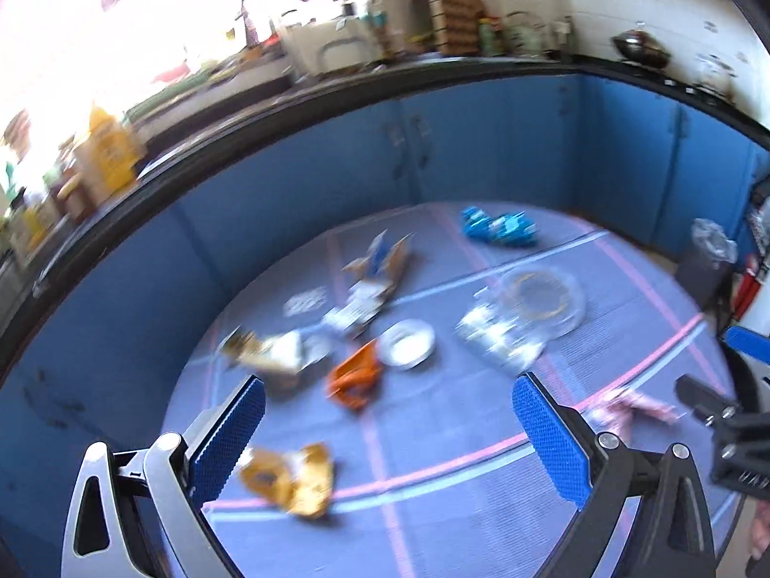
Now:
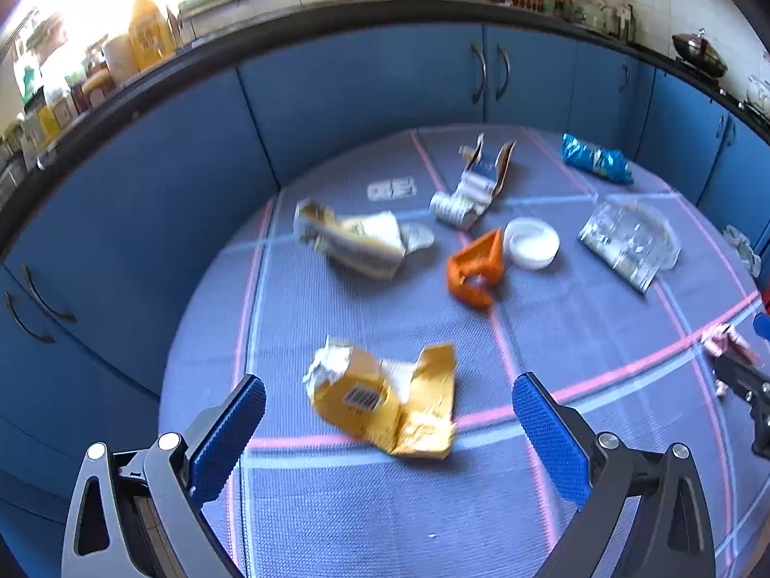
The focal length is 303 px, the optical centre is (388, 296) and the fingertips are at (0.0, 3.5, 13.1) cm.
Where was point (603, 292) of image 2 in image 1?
[474, 380]
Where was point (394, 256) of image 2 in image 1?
[290, 374]
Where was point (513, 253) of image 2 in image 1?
[388, 358]
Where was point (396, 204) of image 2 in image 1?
[307, 318]
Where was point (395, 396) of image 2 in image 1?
[289, 477]
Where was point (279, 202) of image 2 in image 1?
[225, 320]
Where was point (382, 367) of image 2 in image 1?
[282, 457]
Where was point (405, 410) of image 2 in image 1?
[296, 485]
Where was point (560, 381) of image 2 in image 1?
[416, 465]
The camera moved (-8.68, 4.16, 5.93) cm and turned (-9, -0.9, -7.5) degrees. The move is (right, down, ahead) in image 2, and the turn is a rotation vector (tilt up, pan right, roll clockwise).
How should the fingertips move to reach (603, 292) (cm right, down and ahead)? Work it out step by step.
Match in image 1: (474, 380)
Lens distortion: too large to triangulate
Estimated depth ≈ 17.3 cm
Right of the camera ≈ 15.1 cm
Down from the camera ≈ -0.3 cm
From the fingertips = (right, down, depth) - fingertips = (15.1, -0.3, 17.3) - (0.0, 3.5, 13.1) = (15.1, -3.8, 4.2) cm
Would closing now pinch that exact spot? no
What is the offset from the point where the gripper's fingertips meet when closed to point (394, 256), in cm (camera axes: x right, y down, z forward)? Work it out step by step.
Match in image 1: (290, 374)
Lens distortion: small
With the camera's turn undone = (290, 374) rotated by (9, 0.9, 7.5) degrees = (292, 312)
Parallax in x = 292 - 394 = -102 px
Pixels from centre = 292 - 388 = -96 px
Depth = (focal length × move right - pixels from centre × move ahead) / parallax = (303 × (-8.68) - (-96) × 5.93) / (-102) = (-2630.04 - (-569.28)) / (-102) = -2060.76 / (-102) = 20.2 cm
Right of the camera = (x - centre x) × depth / focal length = (394 - 388) × 20.2 / 303 = 0.4 cm
Down from the camera = (y - centre y) × depth / focal length = (256 - 296) × 20.2 / 303 = -2.7 cm
From the fingertips = (right, down, depth) - fingertips = (0.4, -2.7, 20.2) - (0.0, 3.5, 13.1) = (0.4, -6.2, 7.1) cm
Would closing now pinch that exact spot? no
